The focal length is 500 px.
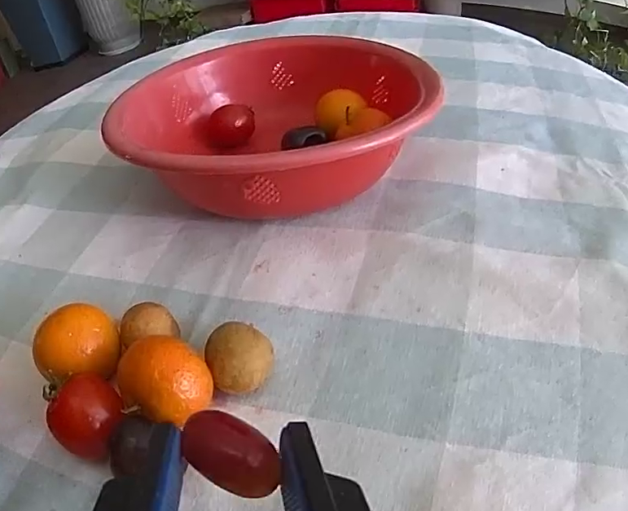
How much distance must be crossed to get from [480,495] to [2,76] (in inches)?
120.05

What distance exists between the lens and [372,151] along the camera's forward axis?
23.4 centimetres

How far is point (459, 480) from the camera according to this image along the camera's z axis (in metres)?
0.156

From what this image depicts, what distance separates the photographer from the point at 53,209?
316 mm

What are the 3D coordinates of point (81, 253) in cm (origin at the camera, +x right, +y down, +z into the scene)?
(-13.8, -0.3, 27.6)

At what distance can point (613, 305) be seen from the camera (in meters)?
0.203

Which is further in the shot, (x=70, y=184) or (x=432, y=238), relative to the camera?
(x=70, y=184)

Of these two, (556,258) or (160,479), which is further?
(556,258)

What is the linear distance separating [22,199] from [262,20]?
2.080 metres

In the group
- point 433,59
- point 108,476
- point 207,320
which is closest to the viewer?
point 108,476

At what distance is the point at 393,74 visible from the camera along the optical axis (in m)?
0.306

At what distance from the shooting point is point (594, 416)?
0.166 m

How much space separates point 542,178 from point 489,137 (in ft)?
0.178

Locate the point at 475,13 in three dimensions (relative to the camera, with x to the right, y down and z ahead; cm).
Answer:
(75.2, -108.0, 197.0)

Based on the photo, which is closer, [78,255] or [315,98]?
[78,255]

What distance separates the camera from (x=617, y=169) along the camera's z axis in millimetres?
284

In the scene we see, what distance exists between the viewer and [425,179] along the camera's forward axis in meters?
0.286

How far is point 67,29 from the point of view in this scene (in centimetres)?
221.4

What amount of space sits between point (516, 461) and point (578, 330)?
2.78 inches

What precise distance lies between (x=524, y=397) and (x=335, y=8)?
2.204 meters

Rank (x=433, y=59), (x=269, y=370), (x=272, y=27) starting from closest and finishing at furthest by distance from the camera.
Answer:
(x=269, y=370), (x=433, y=59), (x=272, y=27)

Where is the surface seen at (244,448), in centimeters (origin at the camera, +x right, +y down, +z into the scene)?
(-1.5, 4.5, 10.9)

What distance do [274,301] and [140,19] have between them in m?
2.294
